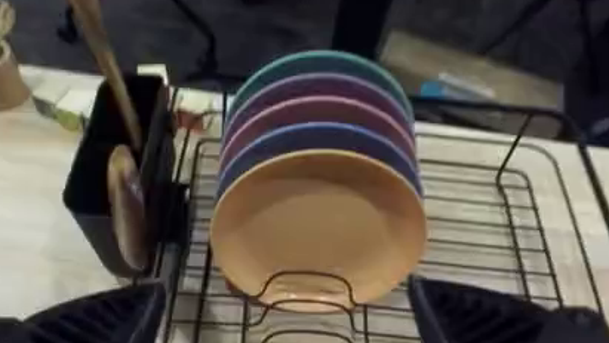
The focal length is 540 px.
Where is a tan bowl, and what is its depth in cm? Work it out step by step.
Position in the image: (316, 229)
Endpoints: (211, 230), (426, 230)
Span in pixels = 426 − 211 = 215 px
True span ≈ 17.4 cm
Depth = focal length × true span ÷ span in pixels = 540 × 17.4 ÷ 215 = 43.7 cm
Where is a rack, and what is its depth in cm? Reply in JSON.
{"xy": [540, 263], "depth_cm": 56.9}
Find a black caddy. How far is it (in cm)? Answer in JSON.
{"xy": [92, 171], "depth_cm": 43.9}
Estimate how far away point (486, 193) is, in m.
0.616
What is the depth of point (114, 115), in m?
0.482
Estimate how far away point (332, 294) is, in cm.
49.4
